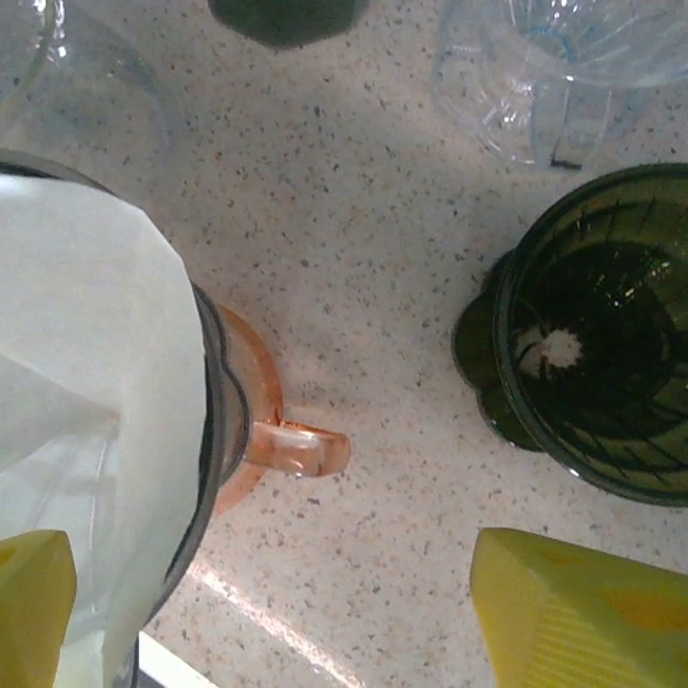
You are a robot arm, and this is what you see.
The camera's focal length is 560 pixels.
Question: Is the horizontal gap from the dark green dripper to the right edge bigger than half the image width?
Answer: no

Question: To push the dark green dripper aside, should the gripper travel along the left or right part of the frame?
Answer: right

